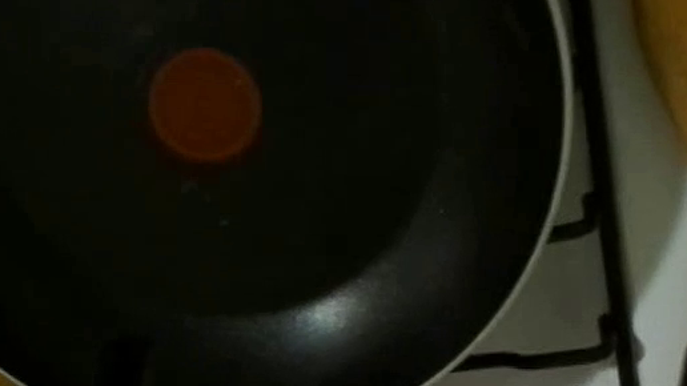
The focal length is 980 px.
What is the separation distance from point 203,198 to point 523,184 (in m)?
0.127

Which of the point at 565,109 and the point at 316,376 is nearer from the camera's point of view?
the point at 565,109

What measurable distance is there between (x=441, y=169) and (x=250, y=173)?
75 millimetres

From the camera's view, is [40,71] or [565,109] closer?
[565,109]

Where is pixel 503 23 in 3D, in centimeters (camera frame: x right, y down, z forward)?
(5.3, -5.7, 34.5)

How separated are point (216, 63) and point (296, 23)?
3.4 centimetres

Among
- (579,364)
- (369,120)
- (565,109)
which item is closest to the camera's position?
(565,109)

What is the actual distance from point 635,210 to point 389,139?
11.1 centimetres

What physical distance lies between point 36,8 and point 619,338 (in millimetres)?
282

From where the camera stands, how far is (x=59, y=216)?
0.406 metres

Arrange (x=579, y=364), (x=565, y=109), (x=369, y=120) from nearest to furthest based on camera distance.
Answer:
(x=565, y=109) → (x=369, y=120) → (x=579, y=364)

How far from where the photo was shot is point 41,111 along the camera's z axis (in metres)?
0.391

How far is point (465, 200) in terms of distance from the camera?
38.1 centimetres

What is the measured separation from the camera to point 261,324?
413mm

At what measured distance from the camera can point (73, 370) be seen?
0.397 metres

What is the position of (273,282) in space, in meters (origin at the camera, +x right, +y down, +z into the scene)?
(-0.030, 0.038, 0.410)

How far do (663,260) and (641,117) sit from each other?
0.208ft

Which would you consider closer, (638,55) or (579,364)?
(638,55)

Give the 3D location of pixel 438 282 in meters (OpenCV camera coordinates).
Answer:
(0.036, 0.035, 0.386)

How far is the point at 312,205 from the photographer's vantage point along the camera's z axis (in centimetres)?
39.7

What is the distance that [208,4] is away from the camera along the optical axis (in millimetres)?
370

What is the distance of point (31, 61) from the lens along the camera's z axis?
0.384 metres

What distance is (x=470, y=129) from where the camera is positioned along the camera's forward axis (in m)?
0.375
